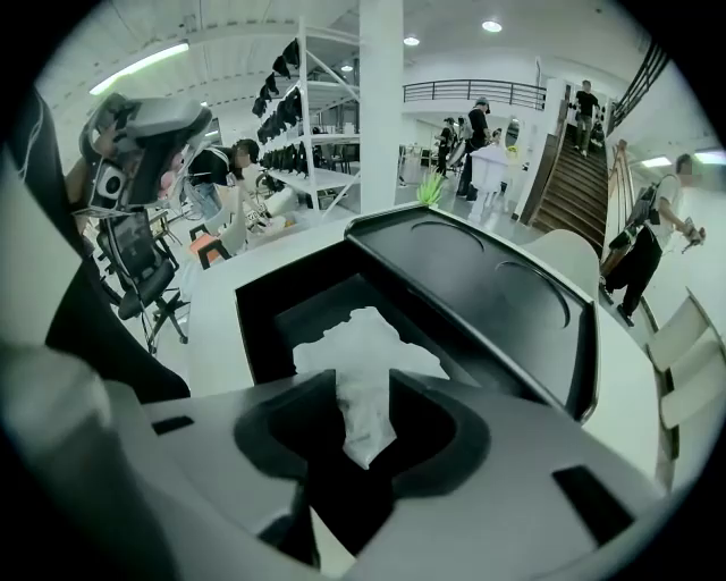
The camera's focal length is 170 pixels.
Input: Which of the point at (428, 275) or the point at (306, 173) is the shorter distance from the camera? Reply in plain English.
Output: The point at (428, 275) is closer to the camera.
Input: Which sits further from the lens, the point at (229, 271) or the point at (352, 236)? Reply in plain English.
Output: That's the point at (229, 271).
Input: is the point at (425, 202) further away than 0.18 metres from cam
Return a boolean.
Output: true
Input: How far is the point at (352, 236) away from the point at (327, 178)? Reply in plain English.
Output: Around 1.744 metres.
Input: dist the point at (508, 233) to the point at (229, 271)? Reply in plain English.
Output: ~2.481 metres
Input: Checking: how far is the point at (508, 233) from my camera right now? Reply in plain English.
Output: It's about 1.633 metres away.
